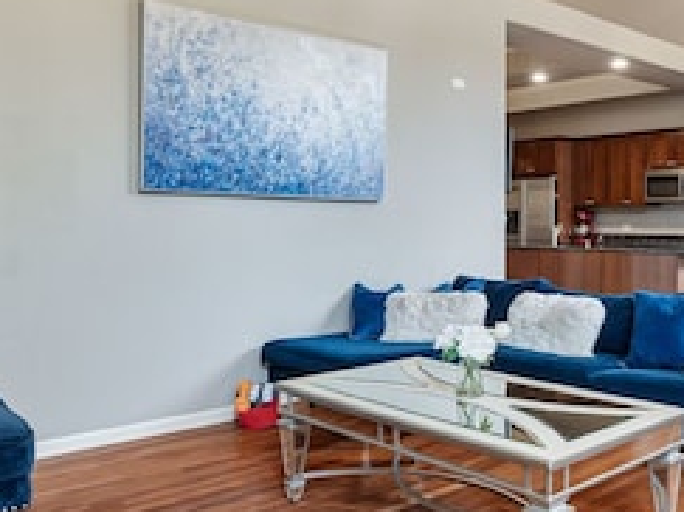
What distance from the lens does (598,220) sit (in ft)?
29.7

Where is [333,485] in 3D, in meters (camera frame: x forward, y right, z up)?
(3.42, 0.01, -0.97)

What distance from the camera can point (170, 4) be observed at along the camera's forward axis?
4.38 metres

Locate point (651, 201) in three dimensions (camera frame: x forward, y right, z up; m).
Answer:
(8.10, 3.48, 0.62)

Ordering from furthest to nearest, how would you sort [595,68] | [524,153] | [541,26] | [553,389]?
1. [524,153]
2. [595,68]
3. [541,26]
4. [553,389]

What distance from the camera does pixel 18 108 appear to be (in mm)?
4070

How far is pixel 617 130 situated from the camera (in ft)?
28.6

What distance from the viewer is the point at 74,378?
13.9ft

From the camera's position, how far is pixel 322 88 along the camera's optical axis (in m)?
4.83

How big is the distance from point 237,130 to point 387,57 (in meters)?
1.14

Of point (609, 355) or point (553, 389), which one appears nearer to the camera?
point (553, 389)

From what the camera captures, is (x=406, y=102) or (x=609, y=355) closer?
(x=609, y=355)

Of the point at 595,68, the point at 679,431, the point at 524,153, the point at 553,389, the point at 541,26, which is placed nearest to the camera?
the point at 679,431

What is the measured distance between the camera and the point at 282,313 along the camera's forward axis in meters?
4.84

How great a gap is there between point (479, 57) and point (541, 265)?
8.27ft

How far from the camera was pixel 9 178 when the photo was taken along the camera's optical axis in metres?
4.05

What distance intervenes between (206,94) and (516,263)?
4056 millimetres

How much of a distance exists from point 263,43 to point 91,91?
0.94m

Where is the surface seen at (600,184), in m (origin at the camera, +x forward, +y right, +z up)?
(8.68, 3.08, 0.85)

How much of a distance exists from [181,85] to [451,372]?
214cm

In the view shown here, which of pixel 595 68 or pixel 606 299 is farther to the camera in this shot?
pixel 595 68

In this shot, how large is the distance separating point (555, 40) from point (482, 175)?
154 cm

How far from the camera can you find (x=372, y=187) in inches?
199
